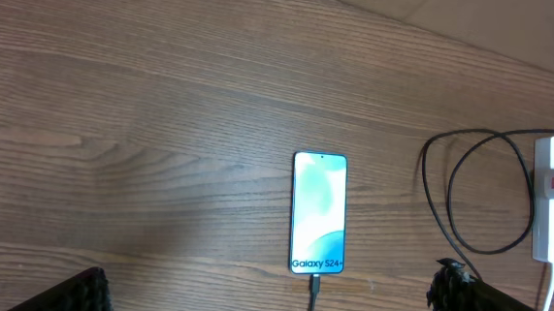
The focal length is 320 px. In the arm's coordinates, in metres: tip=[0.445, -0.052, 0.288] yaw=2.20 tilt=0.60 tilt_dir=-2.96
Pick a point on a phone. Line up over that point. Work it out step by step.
Phone: pixel (320, 168)
Going straight down, the gripper lands at: (190, 219)
Error right in the picture ≈ 0.165 m
Error up in the picture ≈ 0.067 m
Picture right, in the arm's axes = (cos(yaw), sin(yaw)) = (cos(2.20), sin(2.20)) = (-0.589, 0.808)
Picture up, in the arm's axes = (-sin(yaw), cos(yaw)) = (-0.808, -0.589)
Move = error right × picture right + error up × picture up = 0.165 × (-0.589, 0.808) + 0.067 × (-0.808, -0.589) = (-0.151, 0.094) m
Target = tip + move = (0.445, -0.052) + (-0.151, 0.094) = (0.294, 0.042) m
Distance to move = √((-0.151)² + 0.094²) = 0.178 m
Lined up to begin with (within 0.02 m)? 0.178 ≥ 0.02, so no
